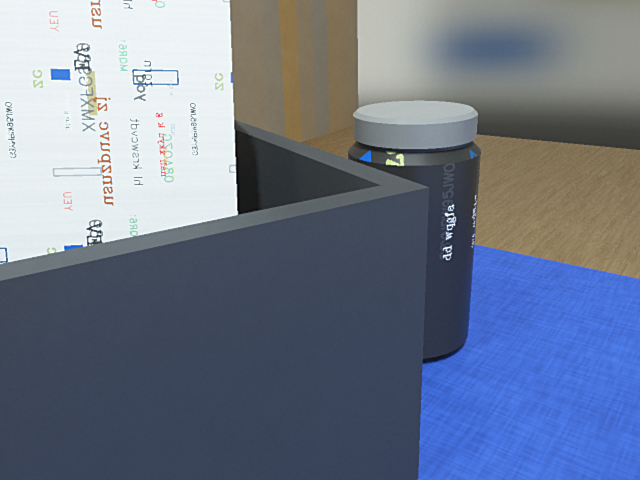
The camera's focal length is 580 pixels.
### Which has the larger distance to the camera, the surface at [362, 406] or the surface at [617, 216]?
The surface at [617, 216]

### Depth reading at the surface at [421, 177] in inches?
10.3 in

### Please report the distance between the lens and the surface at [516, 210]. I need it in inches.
113.5 in

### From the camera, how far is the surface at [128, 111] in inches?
7.7 in

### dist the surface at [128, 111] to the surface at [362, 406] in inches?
5.1 in

